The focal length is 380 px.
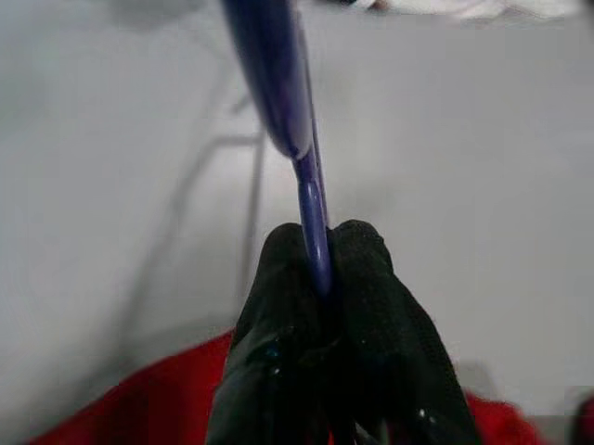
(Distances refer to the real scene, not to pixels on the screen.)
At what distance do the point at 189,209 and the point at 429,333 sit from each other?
0.19 meters

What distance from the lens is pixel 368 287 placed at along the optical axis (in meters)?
0.07

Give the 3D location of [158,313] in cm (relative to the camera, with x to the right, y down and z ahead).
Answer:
(-8.0, 5.5, 21.5)

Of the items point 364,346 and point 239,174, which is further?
point 239,174

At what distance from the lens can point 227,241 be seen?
0.784ft

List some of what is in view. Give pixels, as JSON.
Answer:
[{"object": "hanger", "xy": [311, 209]}]

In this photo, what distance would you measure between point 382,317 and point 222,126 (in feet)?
0.71

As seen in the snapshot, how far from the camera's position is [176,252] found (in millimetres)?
225

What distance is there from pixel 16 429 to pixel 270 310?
0.20 m

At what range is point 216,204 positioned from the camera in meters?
0.24

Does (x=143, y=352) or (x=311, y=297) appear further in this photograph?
(x=143, y=352)

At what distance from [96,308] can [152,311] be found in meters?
0.03

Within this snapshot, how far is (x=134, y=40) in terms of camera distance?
241mm

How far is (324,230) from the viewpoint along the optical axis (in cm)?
7.8

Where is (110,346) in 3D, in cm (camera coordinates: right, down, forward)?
(-10.1, 7.0, 20.3)

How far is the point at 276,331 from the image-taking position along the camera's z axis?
6.0 centimetres

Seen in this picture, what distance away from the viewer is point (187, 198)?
23.4cm
